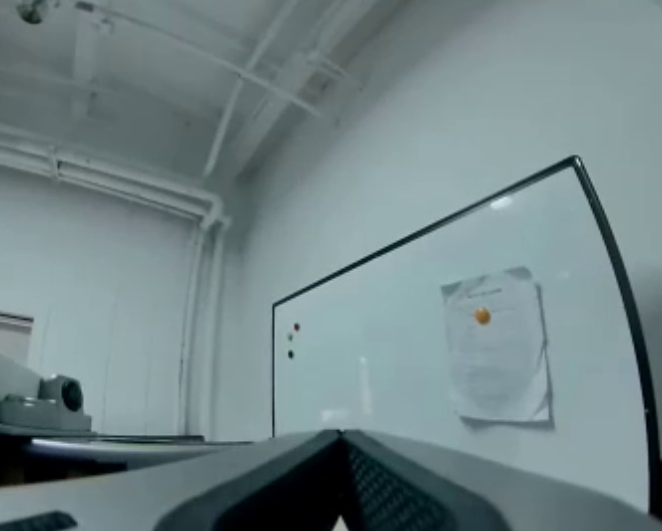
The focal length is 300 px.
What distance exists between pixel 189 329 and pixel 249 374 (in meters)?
0.713

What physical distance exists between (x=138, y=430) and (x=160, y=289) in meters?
1.174

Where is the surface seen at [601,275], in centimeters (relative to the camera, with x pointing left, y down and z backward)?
(-48.3, 0.9, -42.9)

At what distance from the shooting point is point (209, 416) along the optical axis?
2.257 metres

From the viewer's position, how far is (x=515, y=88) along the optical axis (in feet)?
2.962

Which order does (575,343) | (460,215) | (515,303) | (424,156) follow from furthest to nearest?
(424,156)
(460,215)
(515,303)
(575,343)

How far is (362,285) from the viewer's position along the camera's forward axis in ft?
3.007

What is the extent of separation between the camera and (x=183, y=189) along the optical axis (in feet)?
7.943

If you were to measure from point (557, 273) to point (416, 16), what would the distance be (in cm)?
177.9

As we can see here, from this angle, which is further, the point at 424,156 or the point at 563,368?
the point at 424,156

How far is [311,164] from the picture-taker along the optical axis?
2.066 metres

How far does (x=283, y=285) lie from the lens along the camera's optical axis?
1982 millimetres

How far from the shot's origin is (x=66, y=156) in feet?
6.143

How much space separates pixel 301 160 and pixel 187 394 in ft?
6.912

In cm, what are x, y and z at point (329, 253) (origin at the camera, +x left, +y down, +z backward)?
(1.1, -6.6, -163.6)

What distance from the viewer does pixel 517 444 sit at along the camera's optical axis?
46.3 centimetres

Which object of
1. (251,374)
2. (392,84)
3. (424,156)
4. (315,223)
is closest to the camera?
(424,156)

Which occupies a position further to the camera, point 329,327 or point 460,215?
point 329,327

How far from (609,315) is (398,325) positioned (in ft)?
1.587

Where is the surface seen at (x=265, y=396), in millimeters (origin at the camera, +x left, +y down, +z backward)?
(445, 879, -1879)

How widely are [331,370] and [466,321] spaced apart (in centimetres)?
49.9

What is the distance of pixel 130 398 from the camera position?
1.952 m
